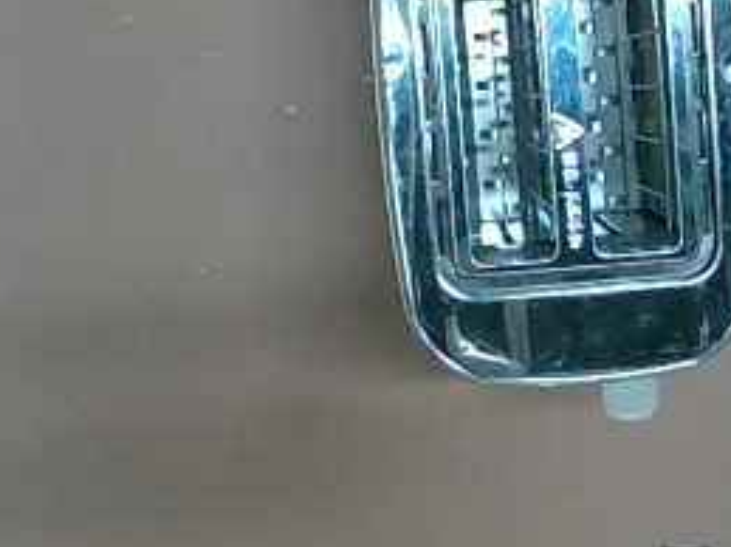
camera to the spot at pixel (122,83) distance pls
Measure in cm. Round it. 64
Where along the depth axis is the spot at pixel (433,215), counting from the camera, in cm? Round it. 46
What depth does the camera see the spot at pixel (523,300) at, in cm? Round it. 46
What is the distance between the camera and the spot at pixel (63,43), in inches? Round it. 25
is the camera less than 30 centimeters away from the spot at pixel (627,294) no
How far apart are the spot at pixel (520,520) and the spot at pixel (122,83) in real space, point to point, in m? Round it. 0.35
